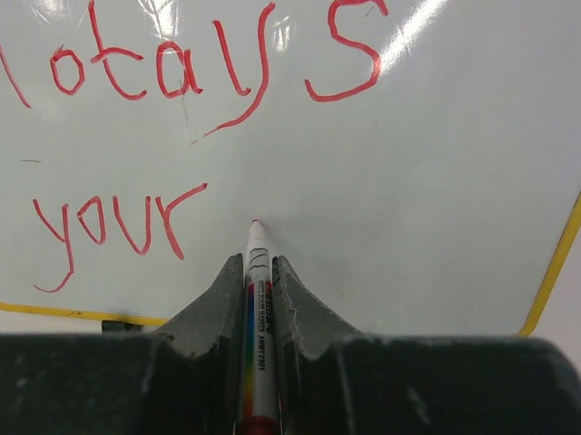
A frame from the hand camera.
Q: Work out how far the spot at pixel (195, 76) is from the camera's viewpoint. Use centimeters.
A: 17.8 cm
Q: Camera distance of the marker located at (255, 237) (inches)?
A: 7.1 in
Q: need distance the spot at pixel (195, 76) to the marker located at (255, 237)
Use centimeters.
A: 8.0 cm
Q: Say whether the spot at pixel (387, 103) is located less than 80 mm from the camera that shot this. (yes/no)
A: No
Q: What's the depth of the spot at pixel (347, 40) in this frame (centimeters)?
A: 16.9 cm
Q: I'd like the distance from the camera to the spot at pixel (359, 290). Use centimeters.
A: 22.8 cm
